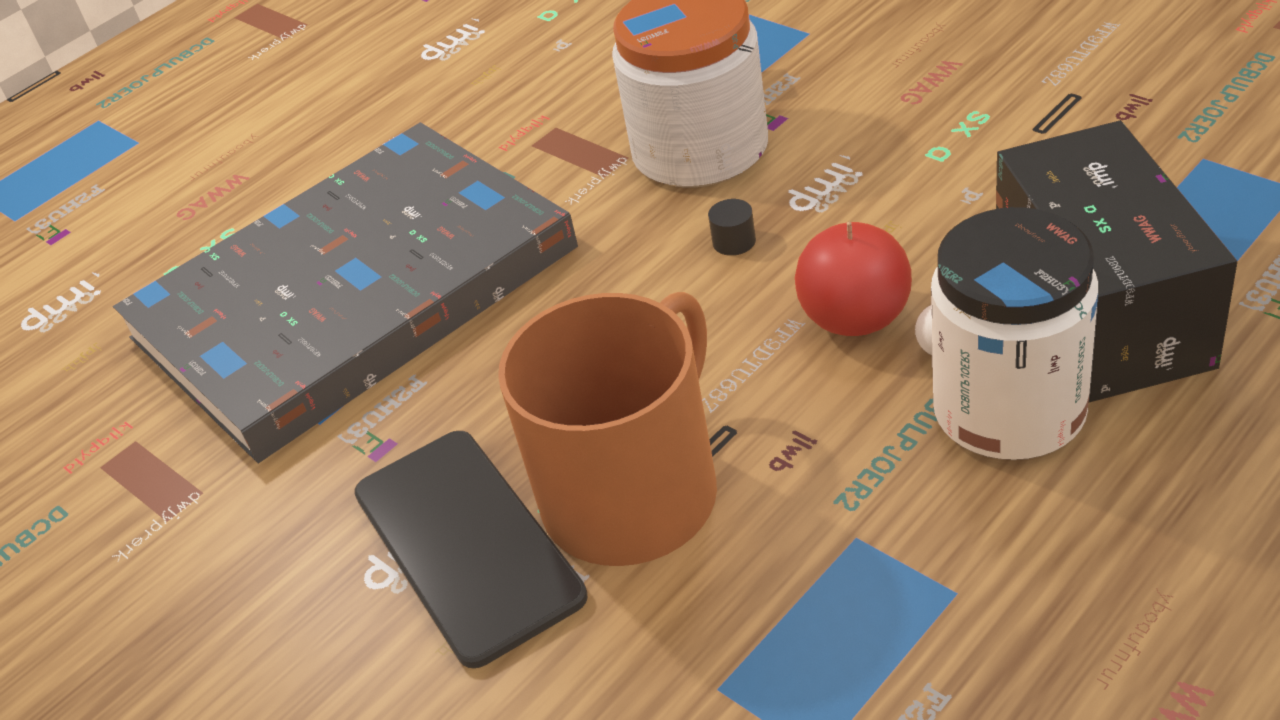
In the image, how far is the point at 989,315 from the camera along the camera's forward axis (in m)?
0.646

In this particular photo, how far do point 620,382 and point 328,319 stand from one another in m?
0.195

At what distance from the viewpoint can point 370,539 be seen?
737 millimetres

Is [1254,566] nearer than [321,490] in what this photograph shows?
Yes

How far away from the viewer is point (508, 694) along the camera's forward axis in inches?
25.84

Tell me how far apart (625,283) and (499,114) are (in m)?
0.215

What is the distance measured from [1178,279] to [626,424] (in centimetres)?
27.3

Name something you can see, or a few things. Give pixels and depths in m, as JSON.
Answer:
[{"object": "jar", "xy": [1013, 332], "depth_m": 0.647}, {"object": "mug", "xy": [625, 463], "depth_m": 0.650}]

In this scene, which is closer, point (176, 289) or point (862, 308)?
point (862, 308)

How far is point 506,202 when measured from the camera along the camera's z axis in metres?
0.881

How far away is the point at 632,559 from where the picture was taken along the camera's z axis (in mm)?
696

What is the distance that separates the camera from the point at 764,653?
65.1 centimetres

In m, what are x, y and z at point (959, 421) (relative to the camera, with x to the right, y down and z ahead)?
(0.156, 0.030, 0.702)

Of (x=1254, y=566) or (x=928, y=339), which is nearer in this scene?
(x=1254, y=566)

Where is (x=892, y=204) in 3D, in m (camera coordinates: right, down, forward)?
(0.151, -0.093, 0.865)

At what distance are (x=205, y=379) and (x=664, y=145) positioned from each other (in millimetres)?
304

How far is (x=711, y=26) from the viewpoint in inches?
33.48

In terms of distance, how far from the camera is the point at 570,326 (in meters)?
0.705
